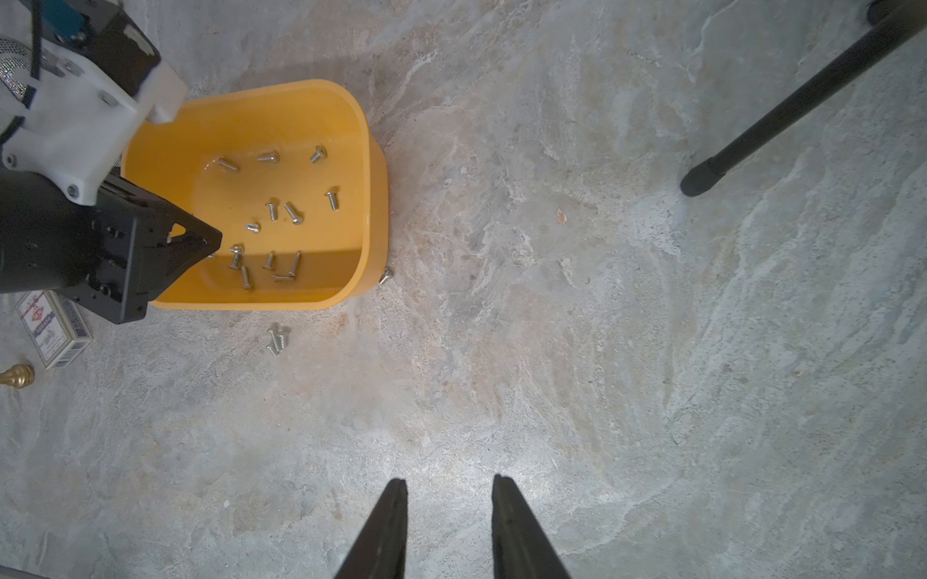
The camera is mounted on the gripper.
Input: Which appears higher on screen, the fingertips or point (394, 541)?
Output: the fingertips
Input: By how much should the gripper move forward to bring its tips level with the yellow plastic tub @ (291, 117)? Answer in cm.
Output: 26.5 cm
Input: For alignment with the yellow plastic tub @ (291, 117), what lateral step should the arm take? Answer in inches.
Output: 5.7 in left
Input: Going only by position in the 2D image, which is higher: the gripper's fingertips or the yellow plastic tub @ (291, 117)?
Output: the yellow plastic tub @ (291, 117)
